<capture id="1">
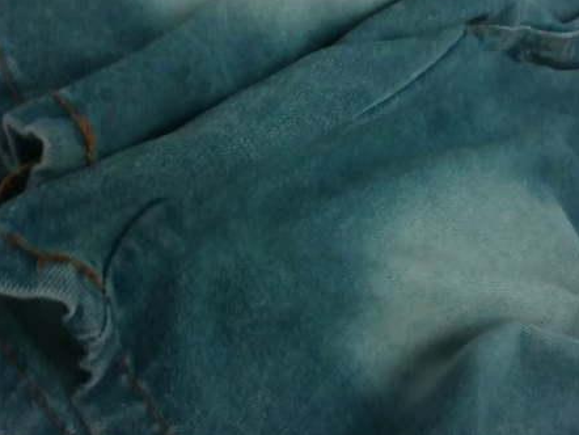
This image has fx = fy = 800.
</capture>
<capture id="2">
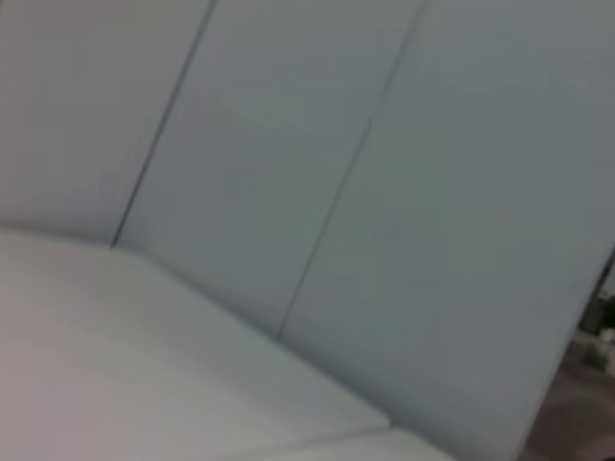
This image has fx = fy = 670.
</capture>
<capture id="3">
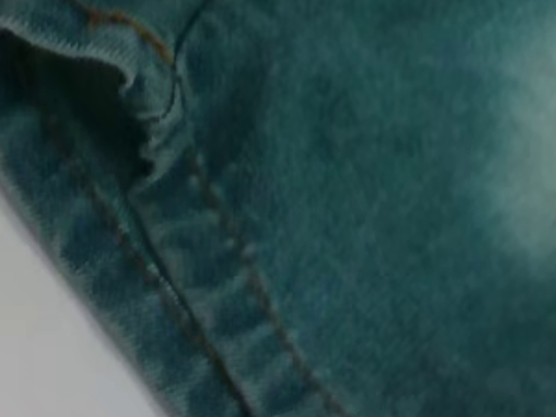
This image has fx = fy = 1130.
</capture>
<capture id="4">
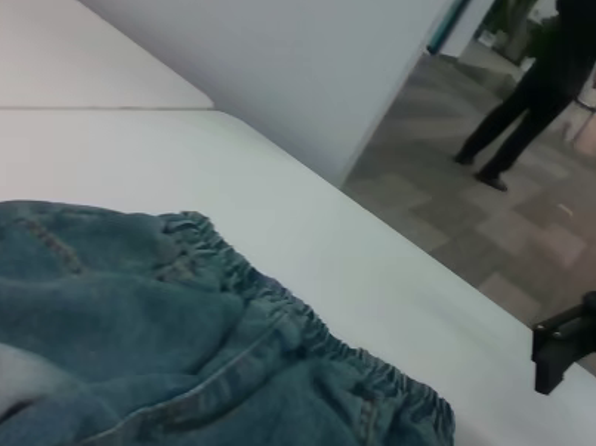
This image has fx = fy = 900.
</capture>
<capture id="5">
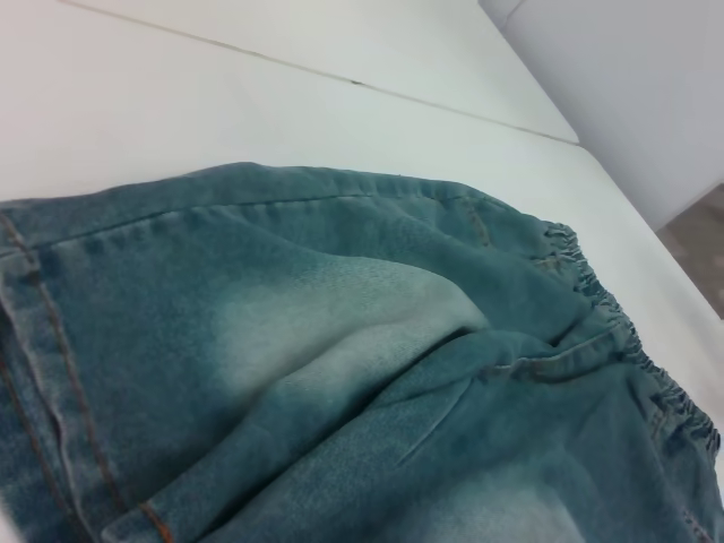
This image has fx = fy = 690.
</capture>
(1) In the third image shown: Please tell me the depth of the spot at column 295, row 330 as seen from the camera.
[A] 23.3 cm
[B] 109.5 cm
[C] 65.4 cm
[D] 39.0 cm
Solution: [A]
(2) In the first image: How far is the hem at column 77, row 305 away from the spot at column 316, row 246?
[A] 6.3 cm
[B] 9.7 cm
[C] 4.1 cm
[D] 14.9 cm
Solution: [B]
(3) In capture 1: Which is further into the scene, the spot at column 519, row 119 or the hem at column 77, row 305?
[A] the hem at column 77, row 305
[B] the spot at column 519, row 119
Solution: [B]
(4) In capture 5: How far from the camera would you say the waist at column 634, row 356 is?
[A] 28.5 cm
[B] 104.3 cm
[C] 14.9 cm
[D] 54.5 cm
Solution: [D]
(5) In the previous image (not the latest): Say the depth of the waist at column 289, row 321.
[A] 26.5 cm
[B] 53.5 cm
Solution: [B]
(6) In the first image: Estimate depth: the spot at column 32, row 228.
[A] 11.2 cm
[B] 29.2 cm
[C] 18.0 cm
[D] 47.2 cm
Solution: [C]
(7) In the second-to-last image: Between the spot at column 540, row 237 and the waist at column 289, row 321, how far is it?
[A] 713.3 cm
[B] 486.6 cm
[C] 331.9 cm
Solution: [C]
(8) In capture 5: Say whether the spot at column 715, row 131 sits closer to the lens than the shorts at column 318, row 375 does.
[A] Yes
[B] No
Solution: [B]
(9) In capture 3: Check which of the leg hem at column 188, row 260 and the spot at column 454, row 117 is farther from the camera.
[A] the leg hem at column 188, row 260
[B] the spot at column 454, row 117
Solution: [B]
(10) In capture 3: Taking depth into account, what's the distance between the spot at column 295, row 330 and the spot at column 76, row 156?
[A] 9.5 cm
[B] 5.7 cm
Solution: [B]
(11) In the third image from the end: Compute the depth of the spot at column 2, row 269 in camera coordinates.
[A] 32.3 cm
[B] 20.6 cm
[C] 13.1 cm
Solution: [B]
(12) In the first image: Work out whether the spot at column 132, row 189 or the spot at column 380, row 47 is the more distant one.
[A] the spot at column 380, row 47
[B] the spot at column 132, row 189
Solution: [A]
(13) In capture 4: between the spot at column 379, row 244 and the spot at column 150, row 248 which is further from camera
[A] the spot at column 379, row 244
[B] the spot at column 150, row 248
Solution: [A]
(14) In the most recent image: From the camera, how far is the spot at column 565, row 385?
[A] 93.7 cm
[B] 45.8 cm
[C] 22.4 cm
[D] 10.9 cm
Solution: [B]
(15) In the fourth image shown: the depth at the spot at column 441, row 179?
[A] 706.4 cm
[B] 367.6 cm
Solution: [B]
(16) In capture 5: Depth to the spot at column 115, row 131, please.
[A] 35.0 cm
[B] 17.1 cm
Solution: [A]
